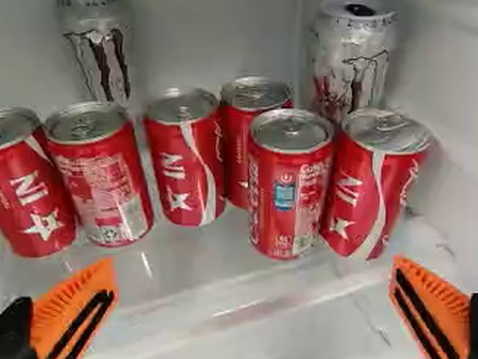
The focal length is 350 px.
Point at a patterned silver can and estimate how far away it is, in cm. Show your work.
Pixel: (351, 47)
Edge pixels: (310, 59), (389, 59)
Span in pixels = 389 - 310 = 79 px
Real span: about 5.7 cm
Distance = focal length * real span / span in pixels = 350 * 5.7 / 79 = 25.3 cm
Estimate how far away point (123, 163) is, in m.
0.24
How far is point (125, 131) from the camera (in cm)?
23.7
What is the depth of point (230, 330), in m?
0.23
